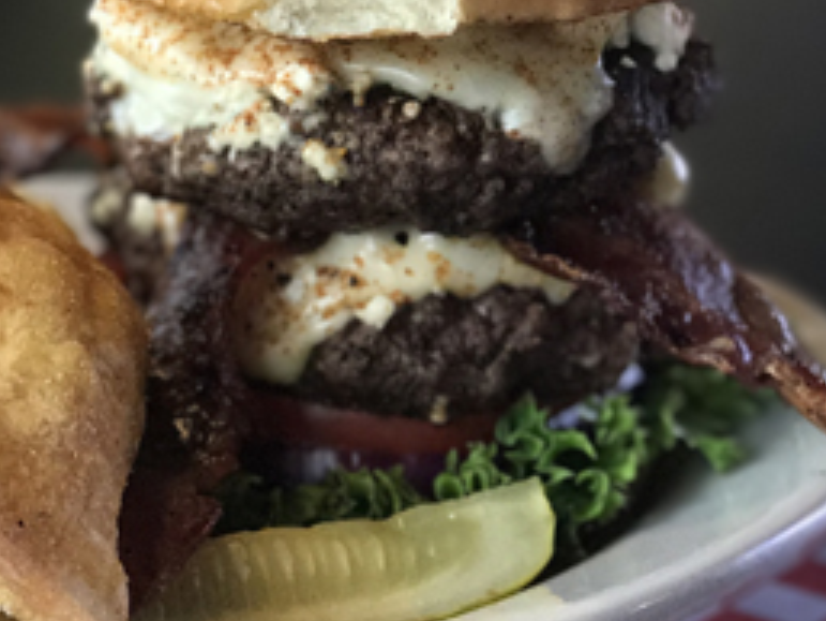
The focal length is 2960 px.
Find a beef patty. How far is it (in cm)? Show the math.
Pixel: (413, 156)
Endpoints: (136, 181), (702, 111)
Span in pixels = √((702 − 136)² + (181 − 111)²) = 570 px
Physical span ≈ 9.4 cm
Distance = focal length × physical span / span in pixels = 2960 × 9.4 / 570 = 48.8 cm
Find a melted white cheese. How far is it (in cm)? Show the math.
Pixel: (413, 65)
Endpoints: (104, 72), (676, 59)
Span in pixels = √((676 − 104)² + (72 − 59)²) = 572 px
Physical span ≈ 9.5 cm
Distance = focal length × physical span / span in pixels = 2960 × 9.5 / 572 = 49.2 cm
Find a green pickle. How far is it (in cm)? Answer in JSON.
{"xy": [210, 609], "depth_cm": 44.0}
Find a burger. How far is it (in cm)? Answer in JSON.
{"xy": [409, 143], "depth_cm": 48.0}
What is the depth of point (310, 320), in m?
0.505
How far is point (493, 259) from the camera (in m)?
0.504
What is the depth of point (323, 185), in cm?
48.6
